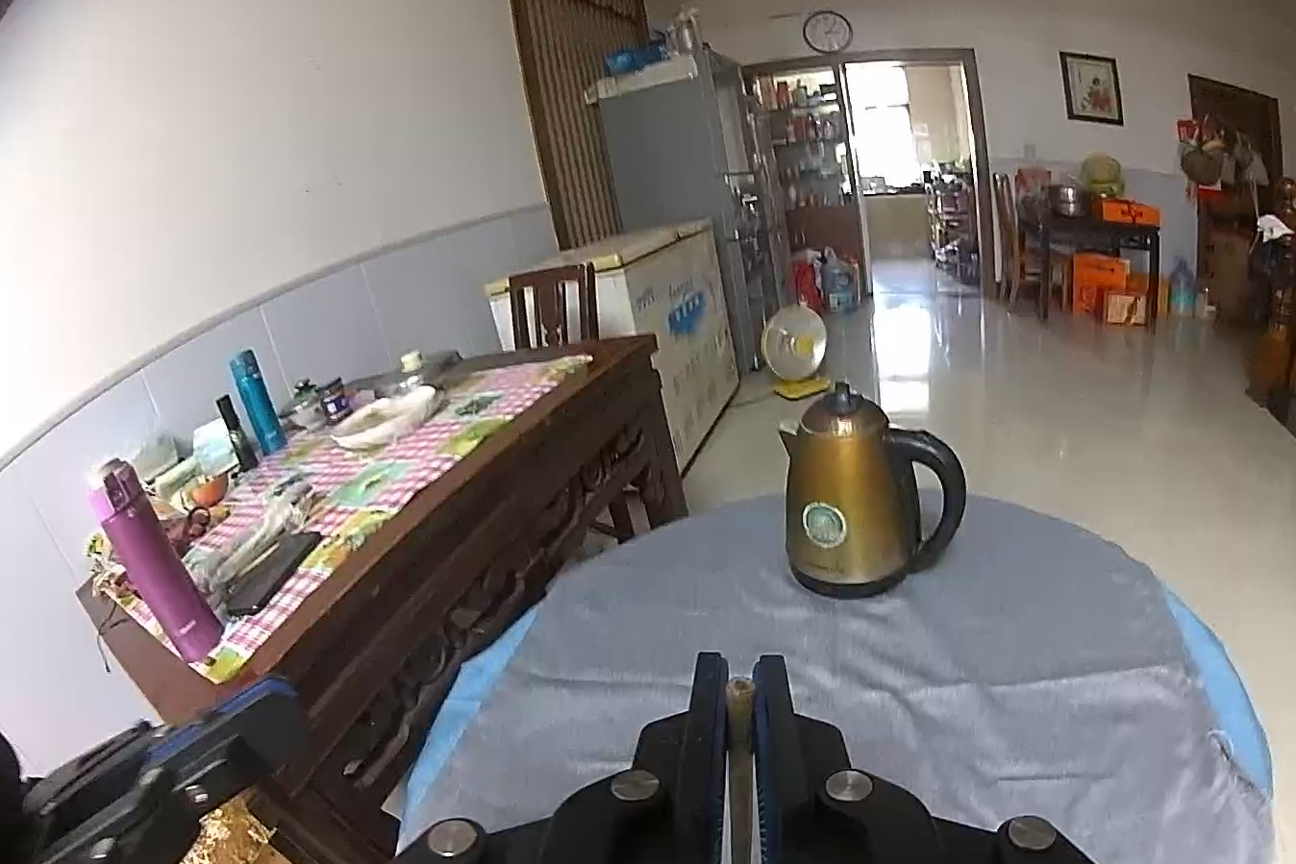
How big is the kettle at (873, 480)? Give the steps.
Real span ≈ 21.9 cm
Opposite edges: (870, 400), (879, 592)
Span in pixels = √((879 - 870)² + (592 - 400)²) = 192 px
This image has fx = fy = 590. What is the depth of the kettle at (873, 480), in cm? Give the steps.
Depth = focal length × real span / span in pixels = 590 × 21.9 / 192 = 67.3 cm
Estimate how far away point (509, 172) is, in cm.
202.8
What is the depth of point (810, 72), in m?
3.591
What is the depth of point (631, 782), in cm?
8.0
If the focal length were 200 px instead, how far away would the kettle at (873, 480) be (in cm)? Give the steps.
Depth = focal length × real span / span in pixels = 200 × 21.9 / 192 = 22.8 cm
